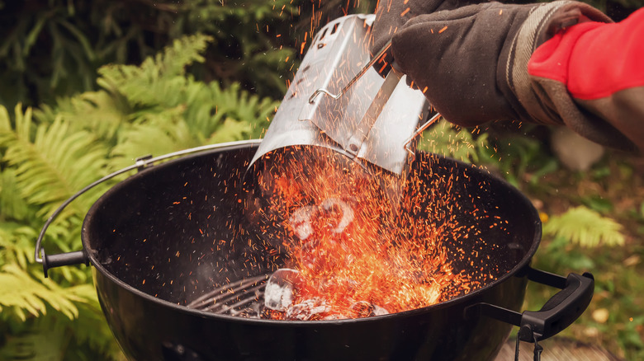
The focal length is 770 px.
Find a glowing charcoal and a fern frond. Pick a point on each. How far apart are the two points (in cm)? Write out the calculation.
Glowing charcoal: pixel (281, 289), depth ≈ 102.4 cm
Fern frond: pixel (156, 74), depth ≈ 147.0 cm
Difference across the image ≈ 43.3 cm
Depth difference = 147.0 − 102.4 = 44.6 cm
Straight-line distance = √(difference across the image² + depth difference²) = √(43.3² + 44.6²) = 62.2 cm
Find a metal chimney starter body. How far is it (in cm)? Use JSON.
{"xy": [355, 106], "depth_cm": 85.8}
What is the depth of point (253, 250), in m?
1.109
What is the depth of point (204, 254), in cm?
107.7
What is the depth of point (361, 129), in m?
0.832
